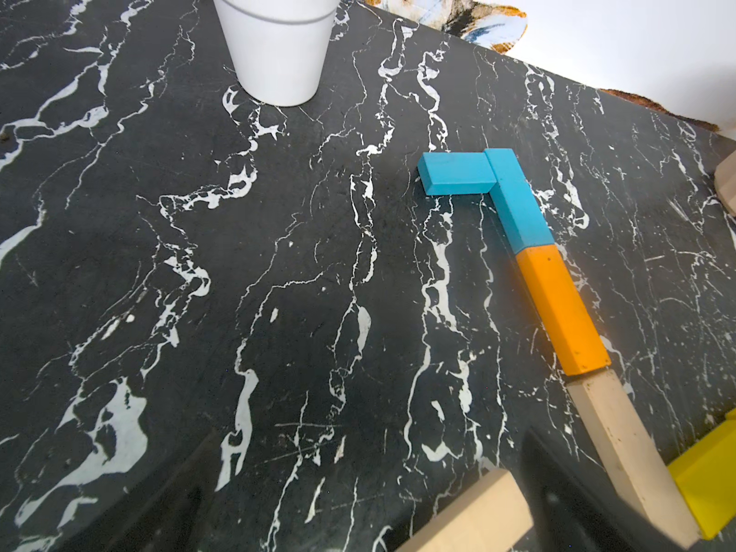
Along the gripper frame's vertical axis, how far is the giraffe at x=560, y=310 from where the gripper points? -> 3.3 cm down
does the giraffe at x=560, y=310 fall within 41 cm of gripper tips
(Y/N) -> Y
